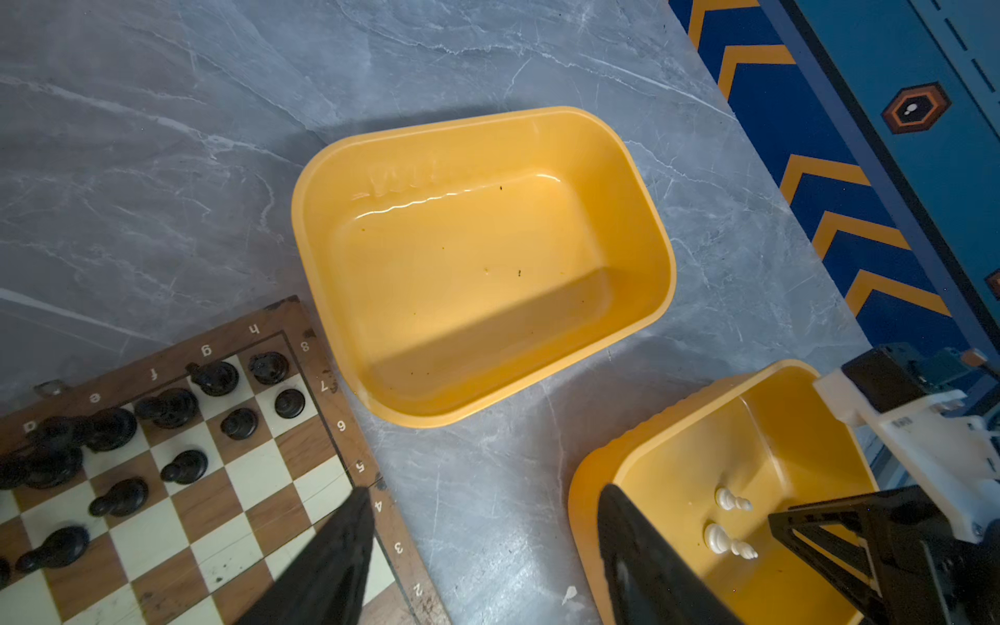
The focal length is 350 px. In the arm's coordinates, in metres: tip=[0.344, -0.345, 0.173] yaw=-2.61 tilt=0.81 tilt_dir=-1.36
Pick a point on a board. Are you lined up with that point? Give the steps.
Board: pixel (182, 563)
Where the gripper would land if lowered straight down: (410, 456)
Error right in the image ~ -0.112 m
Error up in the image ~ -0.043 m
Image right, in the arm's axes = (cos(yaw), sin(yaw)) = (cos(-2.61), sin(-2.61)) = (-0.862, -0.507)
Image up, in the arm's axes = (-sin(yaw), cos(yaw)) = (0.507, -0.862)
Move = error right * image right + error up * image up = -0.112 * (-0.862, -0.507) + (-0.043) * (0.507, -0.862) = (0.075, 0.094) m
Target = tip + move = (0.344, -0.345) + (0.075, 0.094) = (0.419, -0.251) m
Distance to move = sqrt(0.075**2 + 0.094**2) = 0.120 m
Lined up (within 0.02 m)? 0.120 >= 0.02, so no
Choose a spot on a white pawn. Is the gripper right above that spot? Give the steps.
White pawn: pixel (720, 543)
Where the gripper would land if lowered straight down: (410, 456)
Error right in the image ~ 0.246 m
Error up in the image ~ -0.068 m
Image right, in the arm's axes = (cos(yaw), sin(yaw)) = (cos(-2.61), sin(-2.61)) = (-0.862, -0.507)
Image up, in the arm's axes = (-sin(yaw), cos(yaw)) = (0.507, -0.862)
Move = error right * image right + error up * image up = 0.246 * (-0.862, -0.507) + (-0.068) * (0.507, -0.862) = (-0.247, -0.066) m
Target = tip + move = (0.344, -0.345) + (-0.247, -0.066) = (0.097, -0.411) m
Distance to move = sqrt((-0.247)**2 + (-0.066)**2) = 0.256 m
Lined up (within 0.02 m)? 0.256 >= 0.02, so no
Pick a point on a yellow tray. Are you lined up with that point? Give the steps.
Yellow tray: pixel (484, 246)
Where the gripper would land if lowered straight down: (410, 456)
Error right in the image ~ 0.050 m
Error up in the image ~ 0.148 m
Image right, in the arm's axes = (cos(yaw), sin(yaw)) = (cos(-2.61), sin(-2.61)) = (-0.862, -0.507)
Image up, in the arm's axes = (-sin(yaw), cos(yaw)) = (0.507, -0.862)
Move = error right * image right + error up * image up = 0.050 * (-0.862, -0.507) + 0.148 * (0.507, -0.862) = (0.032, -0.153) m
Target = tip + move = (0.344, -0.345) + (0.032, -0.153) = (0.376, -0.498) m
Distance to move = sqrt(0.032**2 + (-0.153)**2) = 0.156 m
Lined up (within 0.02 m)? 0.156 >= 0.02, so no
